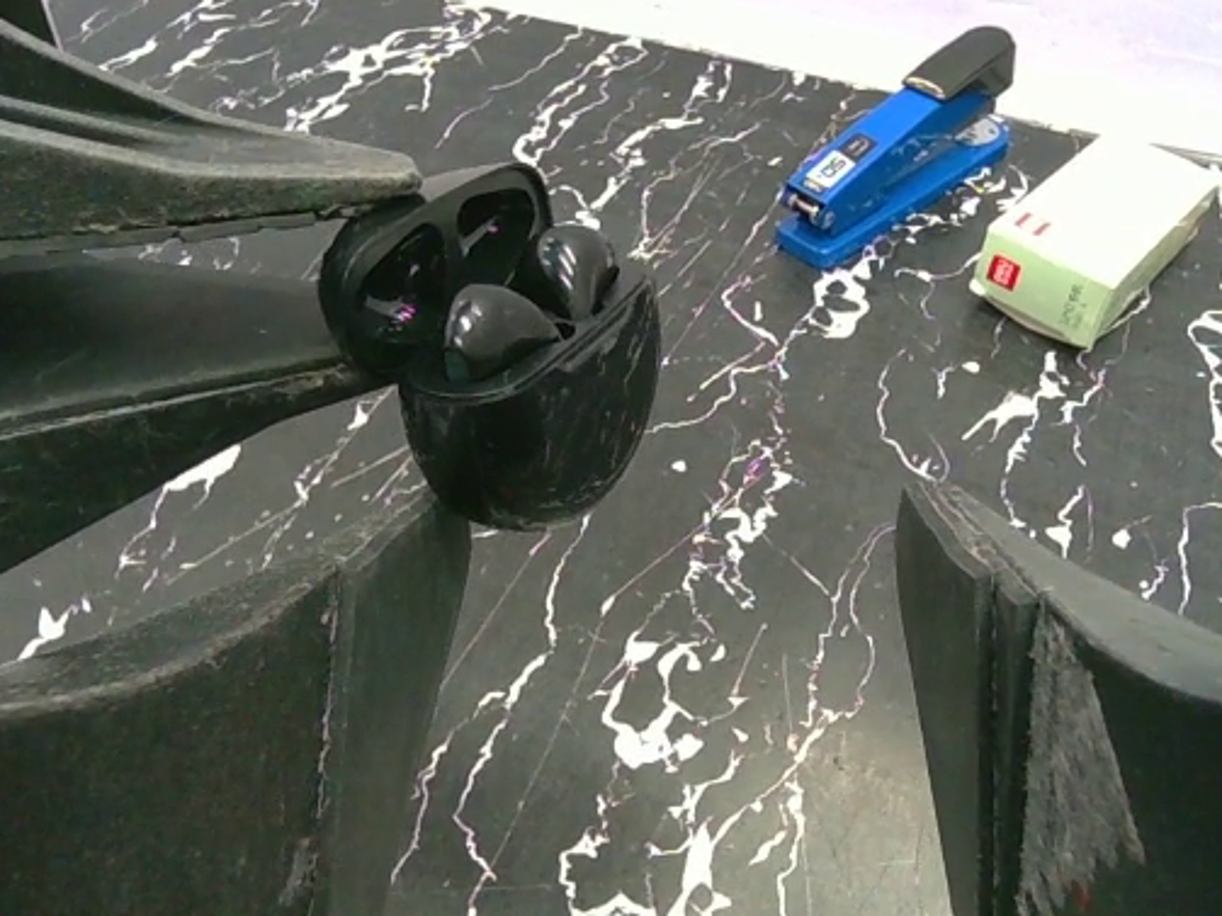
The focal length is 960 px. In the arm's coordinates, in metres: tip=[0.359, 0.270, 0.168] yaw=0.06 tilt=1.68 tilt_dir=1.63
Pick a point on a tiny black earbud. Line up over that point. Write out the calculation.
Tiny black earbud: pixel (496, 326)
Where the gripper would land: (703, 856)
Error right in the image ≈ -0.022 m
Error up in the image ≈ -0.001 m
Image right, in the arm's axes = (cos(yaw), sin(yaw)) = (cos(0.06), sin(0.06)) = (0.998, 0.060)
Image up, in the arm's axes = (-sin(yaw), cos(yaw)) = (-0.060, 0.998)
Move = error right × image right + error up × image up = -0.022 × (0.998, 0.060) + (-0.001) × (-0.060, 0.998) = (-0.022, -0.002) m
New position = tip + move = (0.359, 0.270) + (-0.022, -0.002) = (0.337, 0.268) m
Length of the move = √((-0.022)² + (-0.002)²) = 0.022 m
Already lined up (within 0.02 m)? 0.022 ≥ 0.02, so no
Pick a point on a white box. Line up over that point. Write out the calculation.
White box: pixel (1084, 241)
Where the gripper would land: (703, 856)
Error right in the image ≈ 0.152 m
Error up in the image ≈ 0.215 m
Image right, in the arm's axes = (cos(yaw), sin(yaw)) = (cos(0.06), sin(0.06)) = (0.998, 0.060)
Image up, in the arm's axes = (-sin(yaw), cos(yaw)) = (-0.060, 0.998)
Move = error right × image right + error up × image up = 0.152 × (0.998, 0.060) + 0.215 × (-0.060, 0.998) = (0.139, 0.224) m
New position = tip + move = (0.359, 0.270) + (0.139, 0.224) = (0.498, 0.494) m
Length of the move = √(0.139² + 0.224²) = 0.264 m
Already lined up (within 0.02 m)? 0.264 ≥ 0.02, so no
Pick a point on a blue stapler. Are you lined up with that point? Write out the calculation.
Blue stapler: pixel (934, 132)
Where the gripper would land: (703, 856)
Error right in the image ≈ 0.107 m
Error up in the image ≈ 0.302 m
Image right, in the arm's axes = (cos(yaw), sin(yaw)) = (cos(0.06), sin(0.06)) = (0.998, 0.060)
Image up, in the arm's axes = (-sin(yaw), cos(yaw)) = (-0.060, 0.998)
Move = error right × image right + error up × image up = 0.107 × (0.998, 0.060) + 0.302 × (-0.060, 0.998) = (0.089, 0.308) m
New position = tip + move = (0.359, 0.270) + (0.089, 0.308) = (0.448, 0.578) m
Length of the move = √(0.089² + 0.308²) = 0.321 m
Lined up (within 0.02 m)? 0.321 ≥ 0.02, so no
